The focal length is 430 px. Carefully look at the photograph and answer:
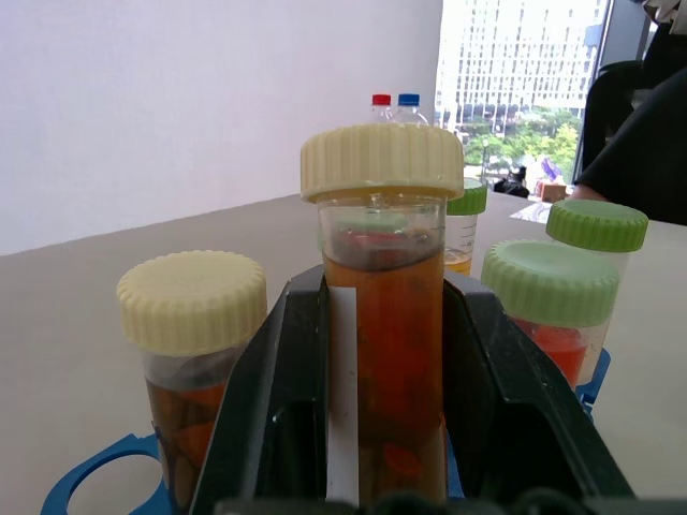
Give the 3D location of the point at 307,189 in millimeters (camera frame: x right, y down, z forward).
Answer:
(-7, -14, 87)

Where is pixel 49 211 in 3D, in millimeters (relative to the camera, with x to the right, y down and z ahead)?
(-352, -56, 502)

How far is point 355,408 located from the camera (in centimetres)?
8.2

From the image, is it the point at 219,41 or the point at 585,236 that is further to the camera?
the point at 219,41

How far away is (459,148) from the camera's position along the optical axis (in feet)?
0.277

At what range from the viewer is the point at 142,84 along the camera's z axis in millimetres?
538

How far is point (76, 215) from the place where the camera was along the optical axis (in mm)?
523

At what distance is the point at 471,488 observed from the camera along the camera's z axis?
0.071 metres

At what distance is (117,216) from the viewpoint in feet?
1.830

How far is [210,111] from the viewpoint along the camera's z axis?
24.07 inches

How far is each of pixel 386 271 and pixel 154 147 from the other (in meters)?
0.580

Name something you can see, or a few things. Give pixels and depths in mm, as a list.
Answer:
- cream-capped tube (384,322): 79 mm

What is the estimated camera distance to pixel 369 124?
7.5cm

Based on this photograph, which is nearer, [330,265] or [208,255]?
[330,265]

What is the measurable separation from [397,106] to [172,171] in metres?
0.340

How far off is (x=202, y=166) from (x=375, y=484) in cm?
61.0

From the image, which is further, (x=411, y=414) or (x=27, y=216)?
(x=27, y=216)

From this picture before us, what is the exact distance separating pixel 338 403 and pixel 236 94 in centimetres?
63.5
